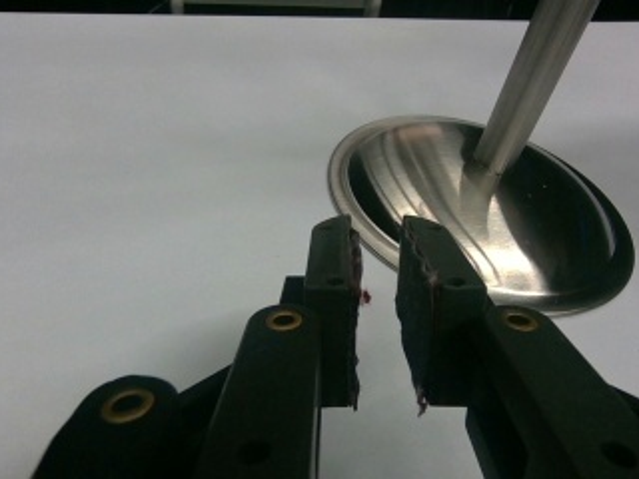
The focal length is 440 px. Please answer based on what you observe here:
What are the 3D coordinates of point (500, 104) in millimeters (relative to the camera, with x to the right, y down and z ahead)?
(76, -57, 180)

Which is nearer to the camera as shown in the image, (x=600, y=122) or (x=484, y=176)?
(x=484, y=176)

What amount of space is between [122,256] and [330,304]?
0.108 m

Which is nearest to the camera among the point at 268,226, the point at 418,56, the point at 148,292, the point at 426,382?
the point at 426,382

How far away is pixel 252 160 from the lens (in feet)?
0.691

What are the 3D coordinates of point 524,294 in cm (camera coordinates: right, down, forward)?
(7.9, 2.1, 16.4)

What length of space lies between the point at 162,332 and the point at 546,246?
157 millimetres

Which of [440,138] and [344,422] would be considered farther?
[440,138]

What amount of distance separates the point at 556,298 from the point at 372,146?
4.41 inches

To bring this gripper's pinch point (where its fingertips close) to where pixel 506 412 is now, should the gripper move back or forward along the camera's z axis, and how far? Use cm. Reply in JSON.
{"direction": "back", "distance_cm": 5.1}

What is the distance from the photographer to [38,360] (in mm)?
126

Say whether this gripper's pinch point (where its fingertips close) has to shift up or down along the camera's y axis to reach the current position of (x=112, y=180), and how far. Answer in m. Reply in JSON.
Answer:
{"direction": "up", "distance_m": 0.027}

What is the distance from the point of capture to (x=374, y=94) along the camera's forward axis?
282 mm

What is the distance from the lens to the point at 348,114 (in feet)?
0.842

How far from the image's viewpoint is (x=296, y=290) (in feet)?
0.287

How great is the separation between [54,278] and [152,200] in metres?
0.049

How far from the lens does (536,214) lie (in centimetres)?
19.8

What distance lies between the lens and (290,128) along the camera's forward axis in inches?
9.32

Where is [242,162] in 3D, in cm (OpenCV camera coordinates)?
(-3.6, -3.7, 20.9)

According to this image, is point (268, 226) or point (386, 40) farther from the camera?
point (386, 40)

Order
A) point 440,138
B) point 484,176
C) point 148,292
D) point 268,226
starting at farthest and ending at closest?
point 440,138 > point 484,176 > point 268,226 > point 148,292

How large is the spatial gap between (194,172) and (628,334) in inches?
7.47

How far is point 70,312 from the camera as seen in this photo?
0.139 m

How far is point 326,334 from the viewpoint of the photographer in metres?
0.077

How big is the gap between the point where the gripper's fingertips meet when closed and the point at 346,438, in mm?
54

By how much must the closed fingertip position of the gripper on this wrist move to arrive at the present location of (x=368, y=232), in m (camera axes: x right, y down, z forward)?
(0.006, -0.005, 0.067)

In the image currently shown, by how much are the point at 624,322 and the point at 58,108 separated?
0.903ft
